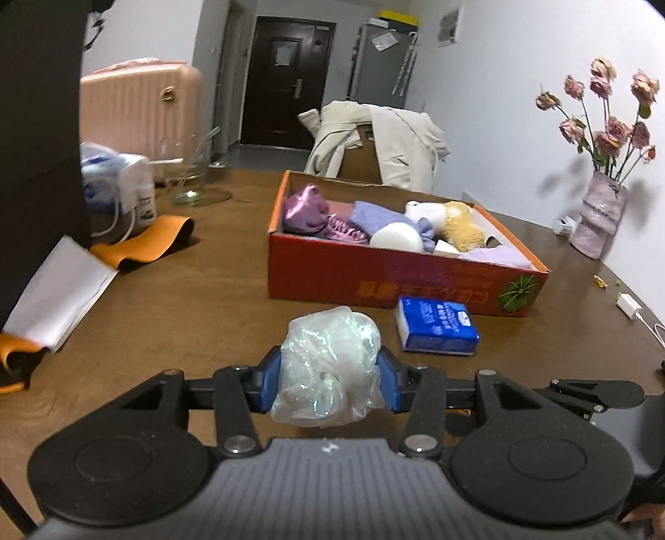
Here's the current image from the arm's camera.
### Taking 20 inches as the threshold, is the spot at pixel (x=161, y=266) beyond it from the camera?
no

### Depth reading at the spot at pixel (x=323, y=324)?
The depth is 5.7 inches.

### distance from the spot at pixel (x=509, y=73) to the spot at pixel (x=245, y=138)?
Approximately 159.2 inches.

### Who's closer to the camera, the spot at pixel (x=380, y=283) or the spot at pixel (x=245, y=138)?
The spot at pixel (x=380, y=283), it seems.

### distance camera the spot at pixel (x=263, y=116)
I'd estimate 163.1 inches.

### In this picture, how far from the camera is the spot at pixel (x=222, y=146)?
The spot at pixel (x=222, y=146) sits about 142.8 inches away.

